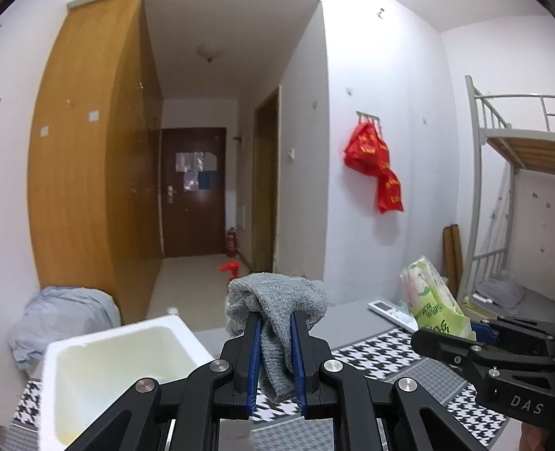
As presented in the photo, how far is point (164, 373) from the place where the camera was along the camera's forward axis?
0.727ft

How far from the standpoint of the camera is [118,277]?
1.239m

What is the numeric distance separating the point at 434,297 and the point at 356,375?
111 mm

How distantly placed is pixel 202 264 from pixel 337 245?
7.950 ft

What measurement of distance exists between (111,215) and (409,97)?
90.10 inches

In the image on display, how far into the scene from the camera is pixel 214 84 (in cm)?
298.5

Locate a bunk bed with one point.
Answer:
(527, 146)

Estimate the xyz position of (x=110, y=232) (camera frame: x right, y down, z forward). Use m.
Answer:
(-0.957, 0.011, 1.174)

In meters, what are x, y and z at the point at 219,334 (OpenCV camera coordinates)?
(-0.129, 0.238, 0.490)

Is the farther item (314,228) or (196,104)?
(196,104)

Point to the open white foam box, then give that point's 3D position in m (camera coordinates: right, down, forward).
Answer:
[114,371], at (-0.190, 0.161, 0.196)

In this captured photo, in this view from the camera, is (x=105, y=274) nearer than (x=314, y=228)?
Yes

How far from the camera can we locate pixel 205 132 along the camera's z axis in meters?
3.580

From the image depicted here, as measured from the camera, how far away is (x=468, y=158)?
1831 mm

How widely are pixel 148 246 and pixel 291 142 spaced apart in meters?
1.794

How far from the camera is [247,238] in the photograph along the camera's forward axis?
3.233 meters

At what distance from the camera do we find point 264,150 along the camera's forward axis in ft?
9.137

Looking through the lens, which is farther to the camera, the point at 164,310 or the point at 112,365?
the point at 164,310

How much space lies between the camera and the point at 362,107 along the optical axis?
4.698ft

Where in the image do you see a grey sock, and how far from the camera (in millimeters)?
(279,301), 116 millimeters
